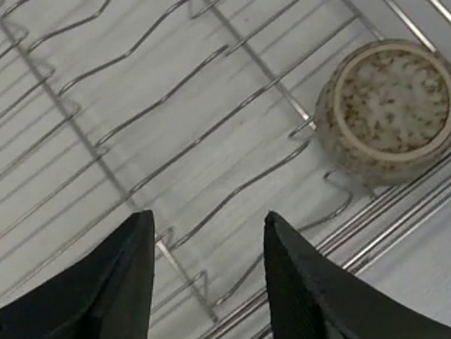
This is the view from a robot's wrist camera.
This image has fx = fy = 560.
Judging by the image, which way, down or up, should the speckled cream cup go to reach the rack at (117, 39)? Up
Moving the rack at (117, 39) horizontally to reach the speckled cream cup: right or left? Right
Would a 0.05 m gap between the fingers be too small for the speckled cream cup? Yes
